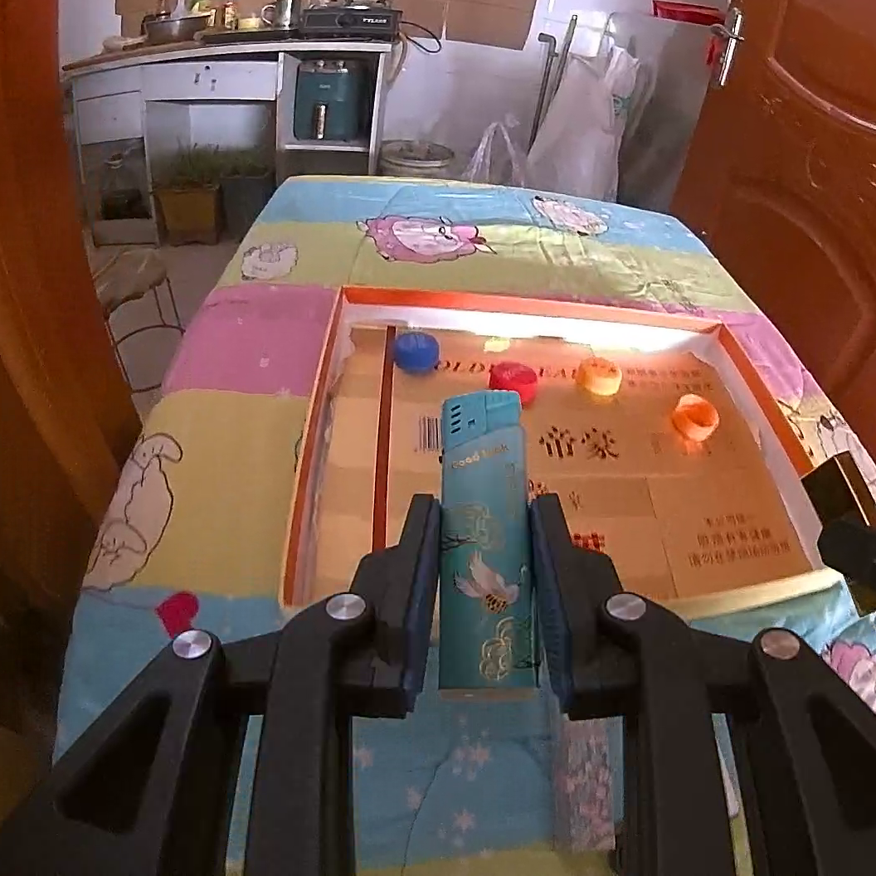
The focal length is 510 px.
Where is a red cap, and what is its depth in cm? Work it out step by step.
Location: (515, 376)
Endpoints: (490, 368), (537, 392)
Apparent span = sqrt((537 - 490)^2 + (392 - 368)^2) = 53 px
Real span ≈ 3.2 cm
Depth = focal length * real span / apparent span = 510 * 3.2 / 53 = 30.8 cm
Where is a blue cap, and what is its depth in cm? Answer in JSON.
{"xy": [416, 351], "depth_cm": 32.2}
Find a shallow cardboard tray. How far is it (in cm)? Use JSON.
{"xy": [315, 445], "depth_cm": 25.0}
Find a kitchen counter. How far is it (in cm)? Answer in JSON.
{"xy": [244, 48], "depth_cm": 117.9}
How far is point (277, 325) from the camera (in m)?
0.342
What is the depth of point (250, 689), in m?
0.062
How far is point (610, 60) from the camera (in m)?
1.220
